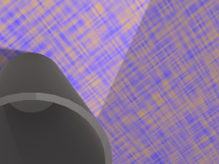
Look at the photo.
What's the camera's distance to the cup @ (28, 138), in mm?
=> Roughly 201 mm.
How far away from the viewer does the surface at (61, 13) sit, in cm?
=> The depth is 22.0 cm.
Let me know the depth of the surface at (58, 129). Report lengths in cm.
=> That's 20.2 cm.
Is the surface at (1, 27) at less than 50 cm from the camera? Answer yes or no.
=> yes
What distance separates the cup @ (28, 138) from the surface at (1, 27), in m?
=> They're about 0.077 m apart.
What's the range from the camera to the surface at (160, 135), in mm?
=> Estimated at 269 mm.
